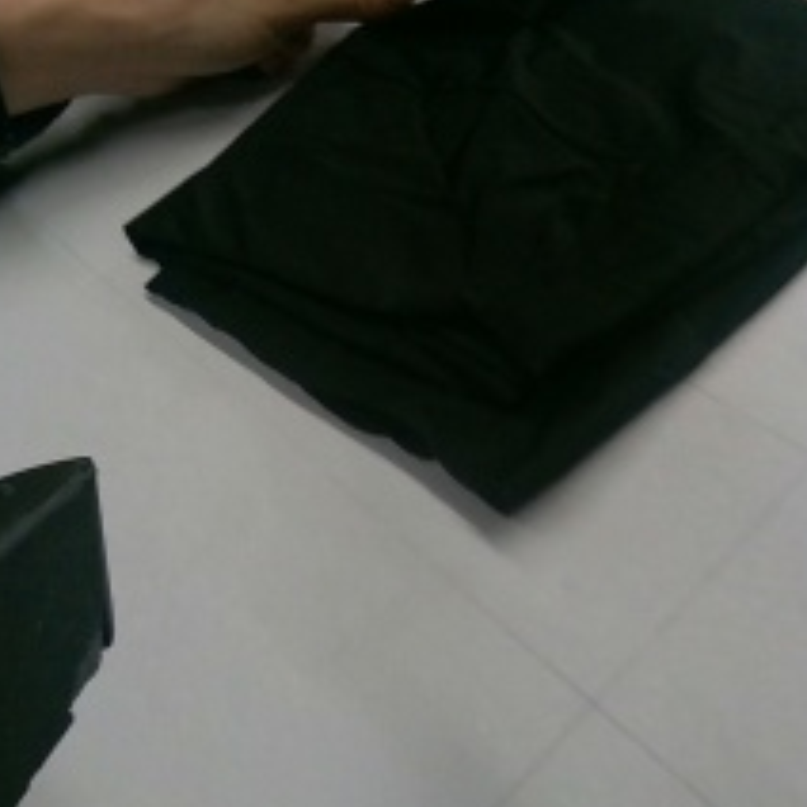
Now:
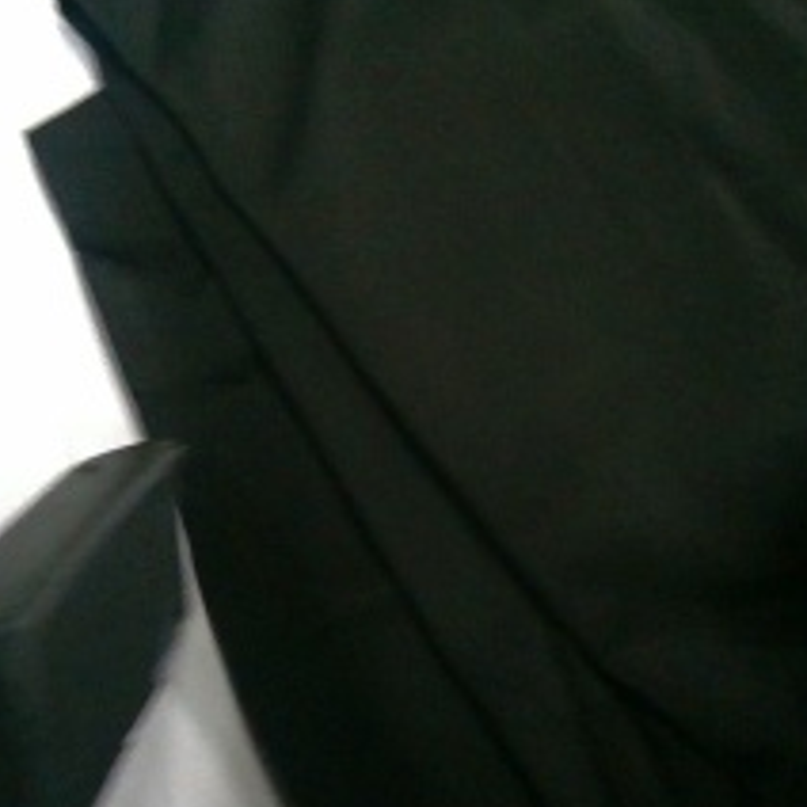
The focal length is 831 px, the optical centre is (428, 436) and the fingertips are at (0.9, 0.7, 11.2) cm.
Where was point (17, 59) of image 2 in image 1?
[130, 272]
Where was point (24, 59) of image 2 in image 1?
[132, 271]
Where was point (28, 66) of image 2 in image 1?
[135, 273]
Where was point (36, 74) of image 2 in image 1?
[139, 273]
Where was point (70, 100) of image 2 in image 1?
[154, 274]
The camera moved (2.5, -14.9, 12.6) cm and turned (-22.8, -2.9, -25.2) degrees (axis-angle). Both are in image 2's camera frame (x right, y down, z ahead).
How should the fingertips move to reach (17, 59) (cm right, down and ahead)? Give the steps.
Same point in image 1: (130, 272)
Lens distortion: small
Without the rotation = (130, 272) rotated by (22.8, 2.9, 25.2) degrees = (316, -243)
Shift in y = -243 - 59 = -302 px
Pixels from centre = -243 - 436 = -679 px
Depth = (focal length · move down - pixels from centre · move ahead) / shift = (831 · (-14.9) - (-679) · 12.6) / (-302) = (-12381.9 - (-8555.4)) / (-302) = -3826.5 / (-302) = 12.7 cm
Right of the camera = (x - centre x) · depth / focal length = (17 - 428) · 12.7 / 831 = -6.3 cm
Down from the camera = (y - centre y) · depth / focal length = (59 - 436) · 12.7 / 831 = -5.8 cm
Offset = (right, down, depth) - fingertips = (-6.3, -5.8, 12.7) - (0.9, 0.7, 11.2) = (-7.2, -6.5, 1.5) cm
Between the fingers? no
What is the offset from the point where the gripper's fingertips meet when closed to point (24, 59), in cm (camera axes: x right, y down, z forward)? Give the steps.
Same point in image 1: (132, 271)
Lens distortion: small
Without the rotation = (132, 271) rotated by (22.8, 2.9, 25.2) degrees = (319, -243)
Shift in y = -243 - 59 = -302 px
Pixels from centre = -243 - 436 = -679 px
Depth = (focal length · move down - pixels from centre · move ahead) / shift = (831 · (-14.9) - (-679) · 12.6) / (-302) = (-12381.9 - (-8555.4)) / (-302) = -3826.5 / (-302) = 12.7 cm
Right of the camera = (x - centre x) · depth / focal length = (24 - 428) · 12.7 / 831 = -6.2 cm
Down from the camera = (y - centre y) · depth / focal length = (59 - 436) · 12.7 / 831 = -5.8 cm
Offset = (right, down, depth) - fingertips = (-6.2, -5.8, 12.7) - (0.9, 0.7, 11.2) = (-7.1, -6.5, 1.5) cm
Between the fingers? no
